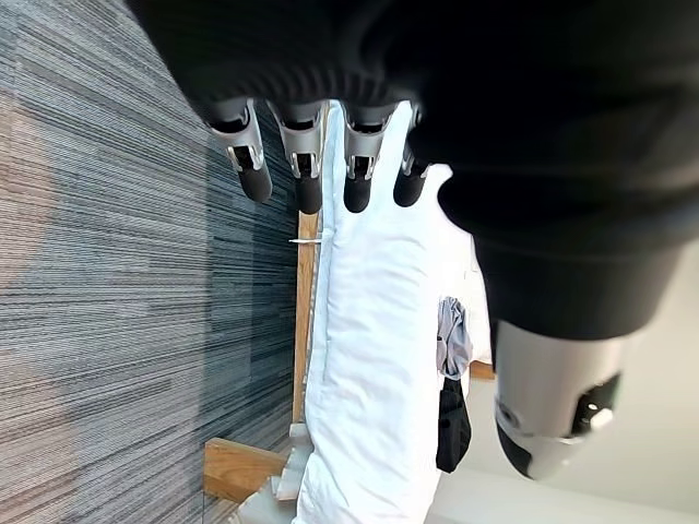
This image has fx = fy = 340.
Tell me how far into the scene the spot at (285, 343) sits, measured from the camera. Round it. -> About 121 cm from the camera.
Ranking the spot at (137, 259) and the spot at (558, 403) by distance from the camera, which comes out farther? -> The more distant is the spot at (137, 259).
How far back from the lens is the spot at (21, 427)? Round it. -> The camera is 55 cm from the spot at (21, 427).
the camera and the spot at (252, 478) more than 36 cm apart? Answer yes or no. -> Yes.
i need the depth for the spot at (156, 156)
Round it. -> 73 cm.
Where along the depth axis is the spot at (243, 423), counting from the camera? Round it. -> That's 103 cm.
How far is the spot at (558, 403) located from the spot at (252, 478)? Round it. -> 98 cm or so.
